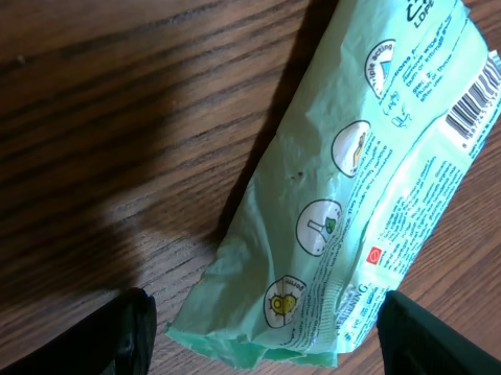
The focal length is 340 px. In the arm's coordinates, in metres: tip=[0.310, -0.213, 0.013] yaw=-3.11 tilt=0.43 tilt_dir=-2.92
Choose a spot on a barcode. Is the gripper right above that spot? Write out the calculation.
Barcode: at (467, 113)
Where the gripper would land: (257, 307)
Gap right in the image ≈ 0.068 m
Gap up in the image ≈ 0.051 m
Image right, in the arm's axes = (cos(yaw), sin(yaw)) = (cos(-3.11), sin(-3.11)) = (-1.000, -0.032)
Image up, in the arm's axes = (-sin(yaw), cos(yaw)) = (0.032, -1.000)
Move = gap right × image right + gap up × image up = 0.068 × (-1.000, -0.032) + 0.051 × (0.032, -1.000) = (-0.066, -0.053) m
Goal = tip + move = (0.310, -0.213) + (-0.066, -0.053) = (0.244, -0.266) m
Length of the move = √((-0.066)² + (-0.053)²) = 0.085 m
Lined up (within 0.02 m)? 0.085 ≥ 0.02, so no
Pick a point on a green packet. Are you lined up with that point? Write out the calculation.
Green packet: at (402, 96)
Where the gripper would land: (257, 307)
Gap right in the image ≈ 0.041 m
Gap up in the image ≈ 0.057 m
Image right, in the arm's axes = (cos(yaw), sin(yaw)) = (cos(-3.11), sin(-3.11)) = (-1.000, -0.032)
Image up, in the arm's axes = (-sin(yaw), cos(yaw)) = (0.032, -1.000)
Move = gap right × image right + gap up × image up = 0.041 × (-1.000, -0.032) + 0.057 × (0.032, -1.000) = (-0.039, -0.058) m
Goal = tip + move = (0.310, -0.213) + (-0.039, -0.058) = (0.271, -0.271) m
Length of the move = √((-0.039)² + (-0.058)²) = 0.070 m
Lined up (within 0.02 m)? 0.070 ≥ 0.02, so no
